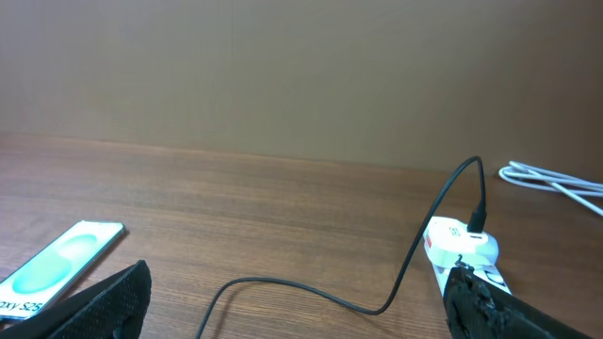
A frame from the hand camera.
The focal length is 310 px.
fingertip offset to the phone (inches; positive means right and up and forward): [-10.5, -6.5, 6.2]
